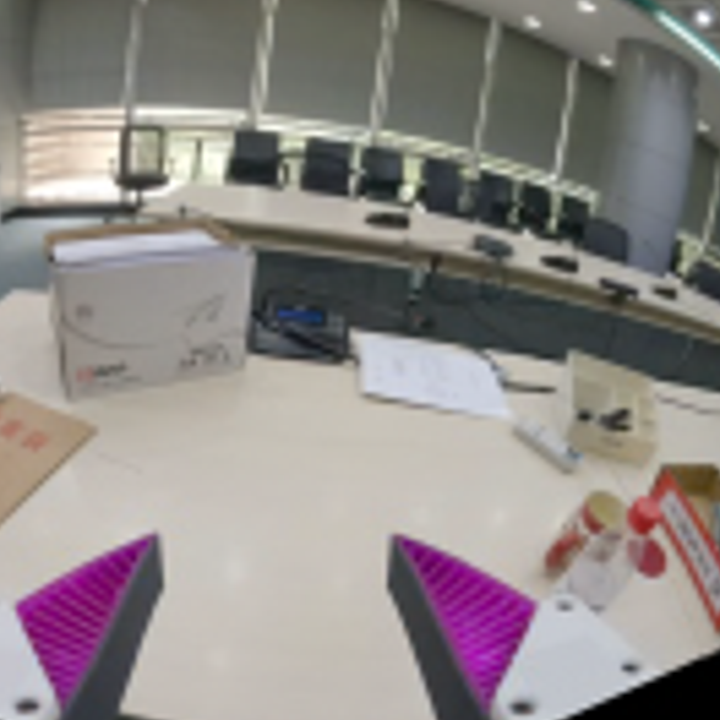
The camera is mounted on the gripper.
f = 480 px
Operator: Is distance camera to the pale table seen at x=242, y=493 smaller than 300 mm?
(A) No
(B) Yes
Robot: (A)
Operator: Is distance camera to the small white cup-like container seen at x=608, y=422 smaller than 1800 mm?
(A) No
(B) Yes
Robot: (B)
Operator: Is distance camera to the white cardboard box seen at x=150, y=302 smaller than 1000 mm?
(A) Yes
(B) No
Robot: (A)
Operator: Is distance camera to the spot at x=422, y=242 smaller than 1000 mm?
(A) No
(B) Yes
Robot: (A)
Operator: Is distance camera to the spot at x=297, y=597 smaller than 700 mm?
(A) No
(B) Yes
Robot: (B)
Operator: Is distance camera to the spot at x=166, y=351 smaller than 1000 mm?
(A) Yes
(B) No
Robot: (A)
